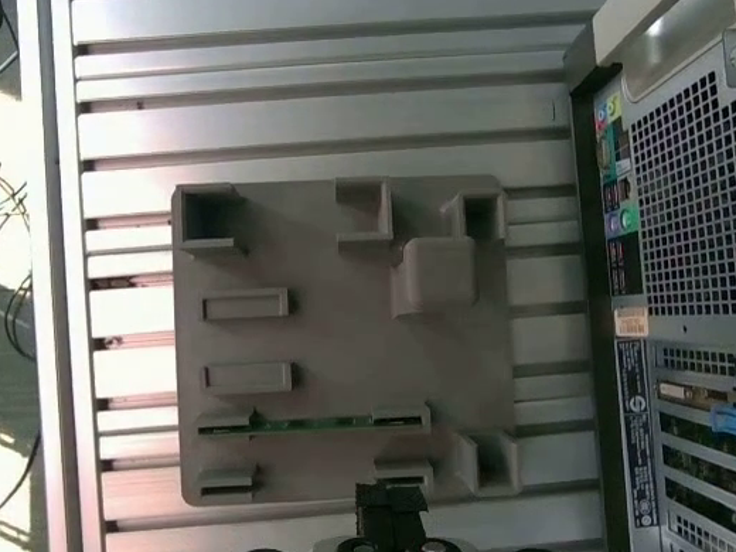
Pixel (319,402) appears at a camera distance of 14.1 inches.
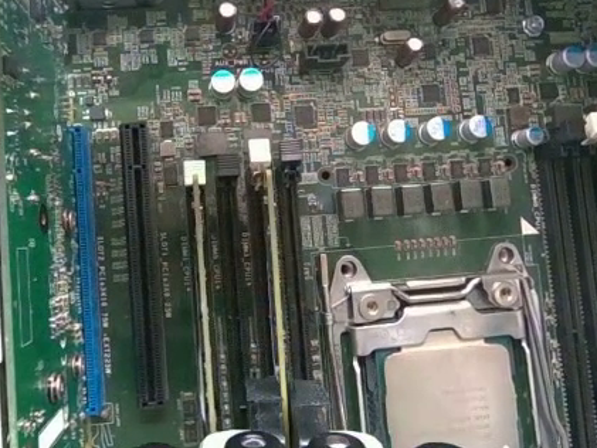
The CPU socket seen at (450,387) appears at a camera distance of 7.5 inches.
